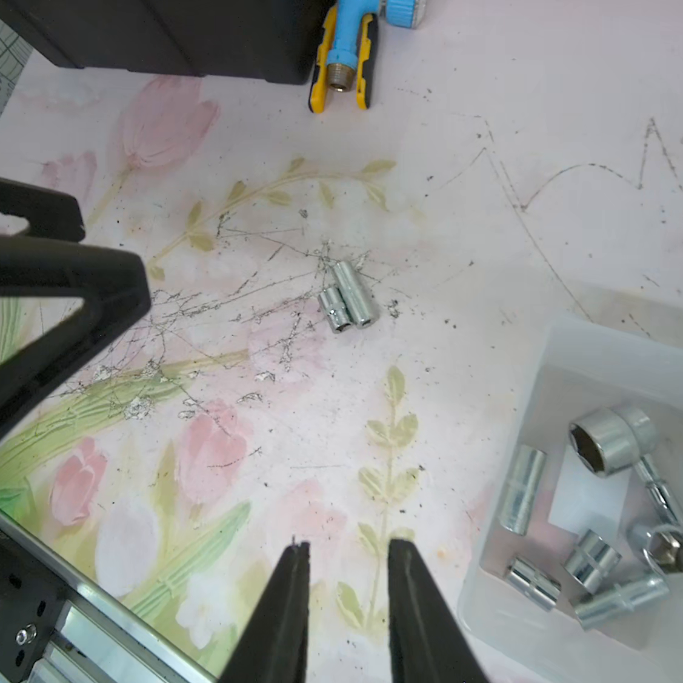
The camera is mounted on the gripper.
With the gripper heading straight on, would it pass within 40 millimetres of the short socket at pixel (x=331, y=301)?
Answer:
Yes
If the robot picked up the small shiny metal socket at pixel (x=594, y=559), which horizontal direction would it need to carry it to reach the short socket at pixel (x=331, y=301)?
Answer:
Left
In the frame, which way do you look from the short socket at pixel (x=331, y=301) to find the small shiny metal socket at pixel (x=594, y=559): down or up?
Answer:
Down
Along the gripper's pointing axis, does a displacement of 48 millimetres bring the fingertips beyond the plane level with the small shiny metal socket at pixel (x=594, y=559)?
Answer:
No
